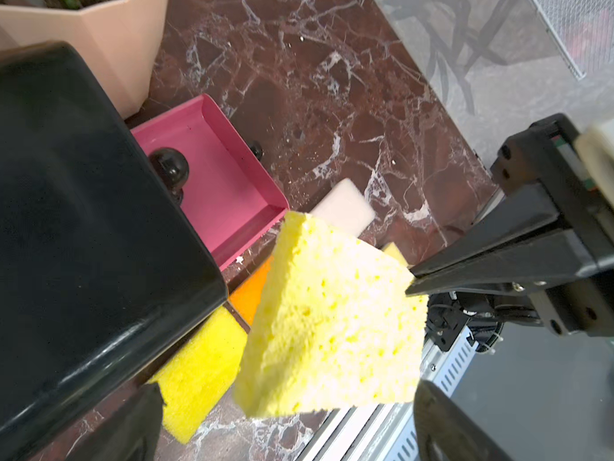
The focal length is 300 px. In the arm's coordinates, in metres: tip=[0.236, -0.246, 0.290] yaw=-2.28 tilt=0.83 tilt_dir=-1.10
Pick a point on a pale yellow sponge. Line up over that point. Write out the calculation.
Pale yellow sponge: at (337, 332)
Spot straight below the gripper: (263, 384)
Gap right in the picture: about 0.036 m
Gap up in the picture: about 0.016 m
Picture right, in the arm's axes = (cos(yaw), sin(yaw)) = (cos(-2.28), sin(-2.28)) = (-0.651, -0.759)
Picture up, in the arm's axes = (-sin(yaw), cos(yaw)) = (0.759, -0.651)
Move = gap right * picture right + gap up * picture up = 0.036 * (-0.651, -0.759) + 0.016 * (0.759, -0.651) = (-0.011, -0.038) m
Target = tip + move = (0.236, -0.246) + (-0.011, -0.038) = (0.225, -0.284) m
Length of the move = sqrt((-0.011)^2 + (-0.038)^2) = 0.040 m
Lined up before the move (within 0.02 m)? 0.040 >= 0.02, so no
